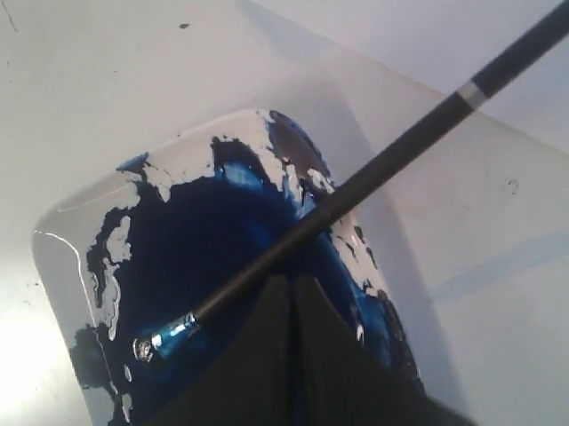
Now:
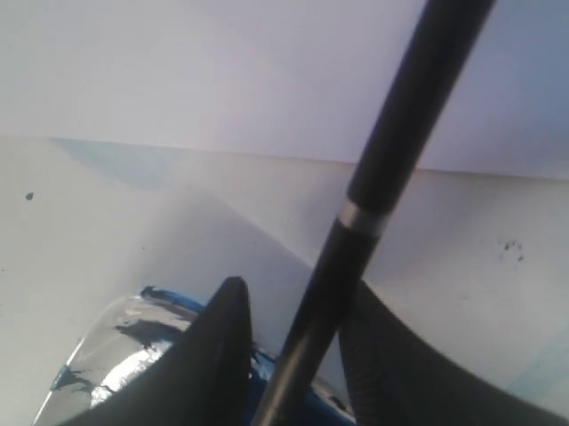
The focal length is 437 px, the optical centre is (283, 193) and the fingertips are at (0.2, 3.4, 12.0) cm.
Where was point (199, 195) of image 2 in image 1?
[323, 77]
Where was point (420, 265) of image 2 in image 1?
[449, 178]
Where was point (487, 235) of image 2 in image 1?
[501, 172]
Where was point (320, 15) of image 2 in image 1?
out of view
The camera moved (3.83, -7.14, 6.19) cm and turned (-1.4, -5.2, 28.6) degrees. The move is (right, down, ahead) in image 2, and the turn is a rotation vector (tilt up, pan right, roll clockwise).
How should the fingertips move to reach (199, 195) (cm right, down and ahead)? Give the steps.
Same point in image 1: (323, 77)
Lens distortion: small
With the camera's turn undone = (323, 77) rotated by (1.4, 5.2, -28.6) degrees = (298, 50)
Disparity in y = 50 - 195 = -145 px
Pixels from centre = 50 - 193 = -143 px
Depth = (focal length * move down - pixels from centre * move ahead) / disparity = (437 * (-7.14) - (-143) * 6.19) / (-145) = (-3120.18 - (-885.17)) / (-145) = -2235.01 / (-145) = 15.4 cm
Right of the camera = (x - centre x) * depth / focal length = (199 - 283) * 15.4 / 437 = -3.0 cm
Down from the camera = (y - centre y) * depth / focal length = (195 - 193) * 15.4 / 437 = 0.1 cm
Offset = (right, down, depth) - fingertips = (-3.0, 0.1, 15.4) - (0.2, 3.4, 12.0) = (-3.2, -3.3, 3.4) cm
Between the fingers? no
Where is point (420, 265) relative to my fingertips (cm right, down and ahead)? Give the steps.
Same point in image 1: (449, 178)
Lens distortion: small
With the camera's turn undone = (449, 178) rotated by (1.4, 5.2, -28.6) degrees = (463, 76)
Disparity in y = 76 - 265 = -189 px
Pixels from centre = 76 - 193 = -117 px
Depth = (focal length * move down - pixels from centre * move ahead) / disparity = (437 * (-7.14) - (-117) * 6.19) / (-189) = (-3120.18 - (-724.23)) / (-189) = -2395.95 / (-189) = 12.7 cm
Right of the camera = (x - centre x) * depth / focal length = (420 - 283) * 12.7 / 437 = 4.0 cm
Down from the camera = (y - centre y) * depth / focal length = (265 - 193) * 12.7 / 437 = 2.1 cm
Offset = (right, down, depth) - fingertips = (4.0, 2.1, 12.7) - (0.2, 3.4, 12.0) = (3.8, -1.3, 0.7) cm
Between the fingers? maybe
